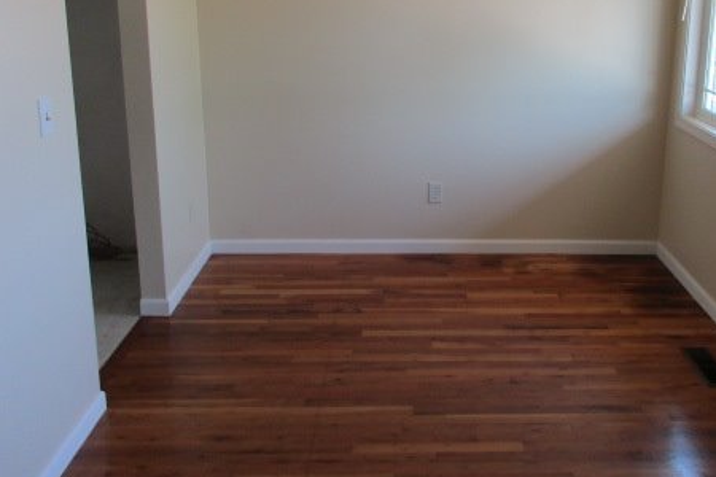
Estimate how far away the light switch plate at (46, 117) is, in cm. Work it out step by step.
Opposite edges: (43, 96), (47, 136)
Real span ≈ 12.5 cm
Span in the image = √((47 − 43)² + (136 − 96)²) = 40 px
Focal length ≈ 710 px
Depth = focal length × real span / span in the image = 710 × 12.5 / 40 = 221.9 cm
